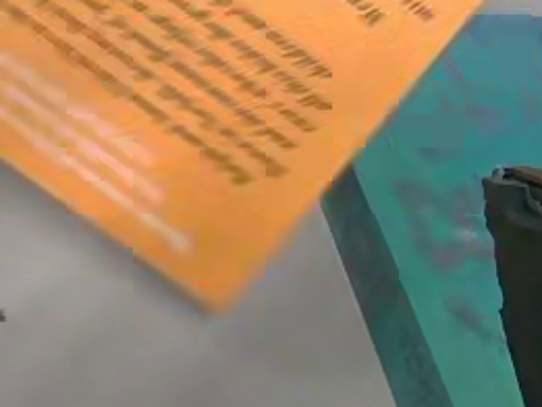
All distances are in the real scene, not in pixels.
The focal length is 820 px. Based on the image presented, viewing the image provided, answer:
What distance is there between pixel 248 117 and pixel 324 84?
25 mm

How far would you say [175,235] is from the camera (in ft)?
0.866

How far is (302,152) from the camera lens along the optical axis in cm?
24.8

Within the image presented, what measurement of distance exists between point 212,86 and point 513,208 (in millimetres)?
154

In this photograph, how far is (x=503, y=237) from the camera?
0.342 ft

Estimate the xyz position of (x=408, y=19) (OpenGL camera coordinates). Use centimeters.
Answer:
(3.8, 5.2, -23.5)

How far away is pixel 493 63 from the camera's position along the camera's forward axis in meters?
0.376

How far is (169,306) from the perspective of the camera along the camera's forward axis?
278 mm

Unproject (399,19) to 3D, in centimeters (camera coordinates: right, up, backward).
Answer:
(3.6, 5.2, -23.5)

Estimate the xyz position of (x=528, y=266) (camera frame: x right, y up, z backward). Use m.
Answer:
(0.028, -0.007, -0.098)

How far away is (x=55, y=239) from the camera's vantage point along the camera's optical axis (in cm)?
28.1

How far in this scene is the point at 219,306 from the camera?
0.914 feet

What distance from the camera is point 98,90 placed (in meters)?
0.250

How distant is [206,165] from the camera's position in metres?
0.253

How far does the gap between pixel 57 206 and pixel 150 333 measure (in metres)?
0.059

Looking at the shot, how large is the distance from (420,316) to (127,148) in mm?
105

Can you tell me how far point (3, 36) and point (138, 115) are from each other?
0.163 ft
